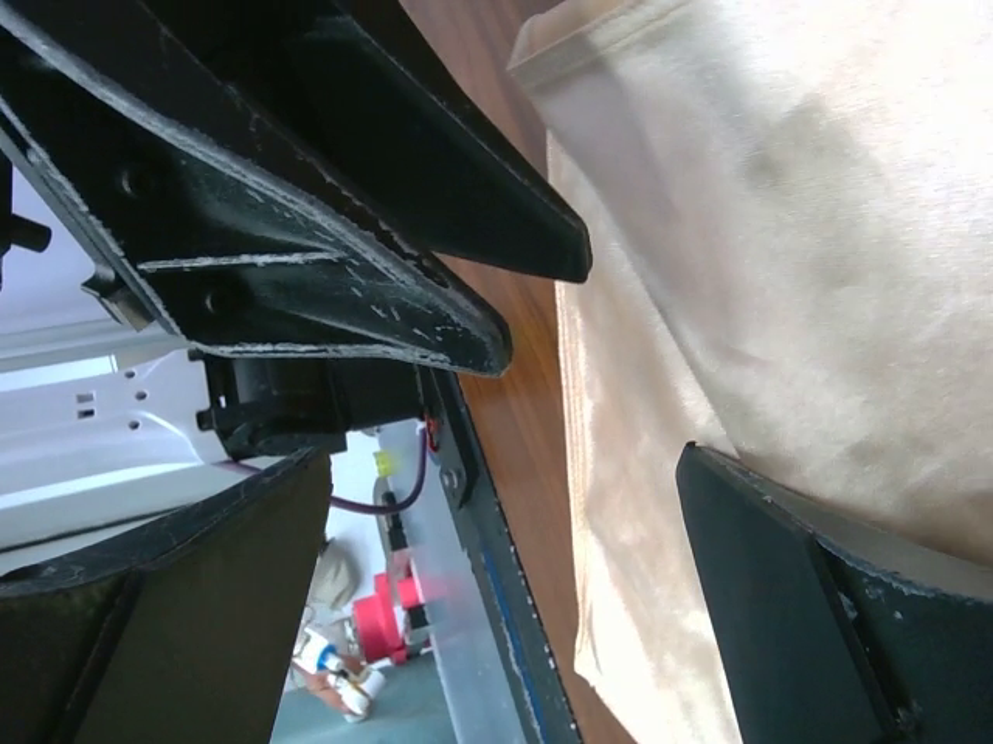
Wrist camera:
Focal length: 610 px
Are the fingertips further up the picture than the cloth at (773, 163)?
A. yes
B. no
B.
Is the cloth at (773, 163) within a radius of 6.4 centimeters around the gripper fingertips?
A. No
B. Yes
A.
